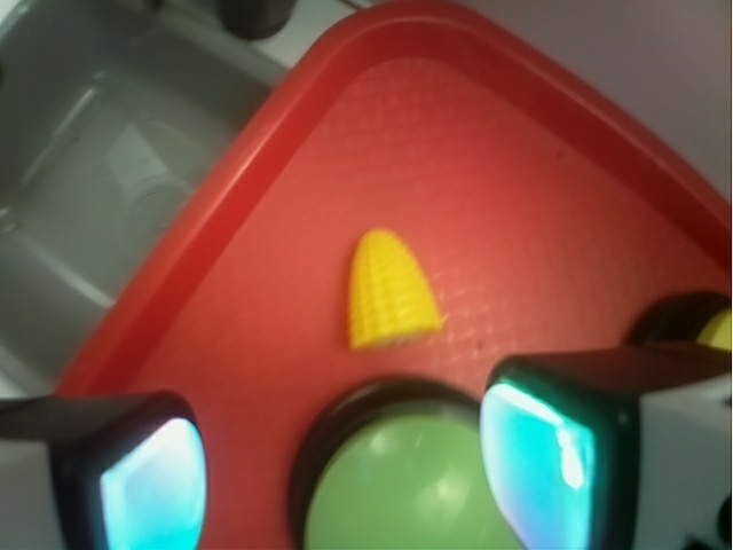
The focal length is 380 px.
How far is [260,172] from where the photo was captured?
14.4 centimetres

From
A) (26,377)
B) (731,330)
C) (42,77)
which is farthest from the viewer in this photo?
(42,77)

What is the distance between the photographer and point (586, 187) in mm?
161

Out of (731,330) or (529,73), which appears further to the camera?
(529,73)

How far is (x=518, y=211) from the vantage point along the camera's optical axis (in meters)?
0.16

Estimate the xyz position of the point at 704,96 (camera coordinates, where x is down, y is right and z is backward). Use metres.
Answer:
(-0.098, 0.191, -0.176)

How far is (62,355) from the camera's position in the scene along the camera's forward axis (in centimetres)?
16.2

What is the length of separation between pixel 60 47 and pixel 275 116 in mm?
164

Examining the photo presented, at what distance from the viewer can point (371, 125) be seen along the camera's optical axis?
159 mm

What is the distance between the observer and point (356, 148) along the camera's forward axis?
157 millimetres

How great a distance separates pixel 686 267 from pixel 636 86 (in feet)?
0.30

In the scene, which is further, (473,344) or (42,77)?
(42,77)

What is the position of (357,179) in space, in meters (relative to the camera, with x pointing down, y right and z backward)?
(-0.042, 0.004, -0.155)

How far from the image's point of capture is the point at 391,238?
13.5 centimetres

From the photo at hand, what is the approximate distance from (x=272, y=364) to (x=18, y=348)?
11.4cm

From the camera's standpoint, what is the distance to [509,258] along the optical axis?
0.15 m

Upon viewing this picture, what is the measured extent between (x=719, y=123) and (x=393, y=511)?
0.24 m

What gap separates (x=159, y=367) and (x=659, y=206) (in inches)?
8.76

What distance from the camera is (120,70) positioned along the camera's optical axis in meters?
0.21

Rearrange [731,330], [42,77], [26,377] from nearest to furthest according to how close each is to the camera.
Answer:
[731,330] → [26,377] → [42,77]

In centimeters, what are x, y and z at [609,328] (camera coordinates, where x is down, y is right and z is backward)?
(2.0, 10.9, -15.1)

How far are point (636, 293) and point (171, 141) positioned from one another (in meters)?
0.25
